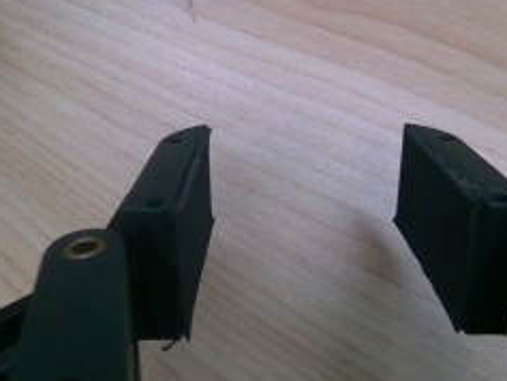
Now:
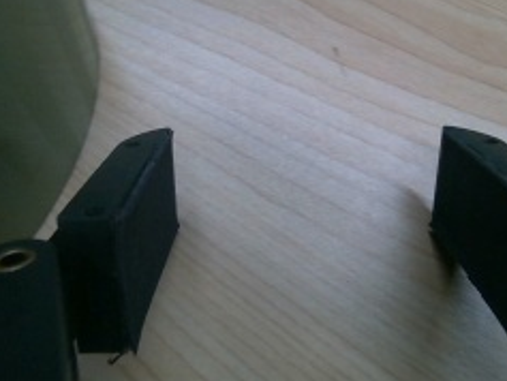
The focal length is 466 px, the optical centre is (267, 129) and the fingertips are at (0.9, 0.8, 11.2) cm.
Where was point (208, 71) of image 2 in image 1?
[78, 24]
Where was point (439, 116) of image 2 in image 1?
[273, 54]
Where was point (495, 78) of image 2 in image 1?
[324, 20]
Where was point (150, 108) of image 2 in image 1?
[26, 56]
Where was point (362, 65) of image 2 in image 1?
[210, 13]
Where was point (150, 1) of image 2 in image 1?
out of view
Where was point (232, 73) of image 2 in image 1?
[98, 25]
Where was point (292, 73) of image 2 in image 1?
[149, 23]
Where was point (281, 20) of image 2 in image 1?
out of view
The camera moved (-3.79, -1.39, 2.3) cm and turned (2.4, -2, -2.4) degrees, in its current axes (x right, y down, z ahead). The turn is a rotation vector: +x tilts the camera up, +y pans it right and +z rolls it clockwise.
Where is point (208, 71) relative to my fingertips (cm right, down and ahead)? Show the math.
In image 1: (78, 24)
Lens distortion: small
Corrected for the turn = (78, 24) rotated by (-2.4, 2, 2.4) degrees = (102, 38)
Parallax in x = 102 − 208 = -106 px
Pixels from centre = 102 − 267 = -165 px
Depth = (focal length × move right − pixels from centre × move ahead) ÷ parallax = (466 × (-3.79) − (-165) × 2.3) ÷ (-106) = (-1766.14 − (-379.5)) ÷ (-106) = -1386.64 ÷ (-106) = 13.1 cm
Right of the camera = (x − centre x) × depth ÷ focal length = (208 − 267) × 13.1 ÷ 466 = -1.7 cm
Down from the camera = (y − centre y) × depth ÷ focal length = (71 − 129) × 13.1 ÷ 466 = -1.6 cm
From the fingertips = (right, down, depth) − fingertips = (-1.7, -1.6, 13.1) − (0.9, 0.8, 11.2) = (-2.6, -2.4, 1.9) cm
Would the fingertips close on that exact spot? no
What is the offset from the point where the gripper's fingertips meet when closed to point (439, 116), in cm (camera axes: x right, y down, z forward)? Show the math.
In image 1: (273, 54)
Lens distortion: small
Corrected for the turn = (273, 54) rotated by (-2.4, 2, 2.4) degrees = (292, 74)
Parallax in x = 292 − 439 = -147 px
Pixels from centre = 292 − 267 = 25 px
Depth = (focal length × move right − pixels from centre × move ahead) ÷ parallax = (466 × (-3.79) − 25 × 2.3) ÷ (-147) = (-1766.14 − 57.5) ÷ (-147) = -1823.64 ÷ (-147) = 12.4 cm
Right of the camera = (x − centre x) × depth ÷ focal length = (439 − 267) × 12.4 ÷ 466 = 4.6 cm
Down from the camera = (y − centre y) × depth ÷ focal length = (116 − 129) × 12.4 ÷ 466 = -0.3 cm
From the fingertips = (right, down, depth) − fingertips = (4.6, -0.3, 12.4) − (0.9, 0.8, 11.2) = (3.7, -1.1, 1.2) cm
Would the fingertips close on that exact spot? maybe
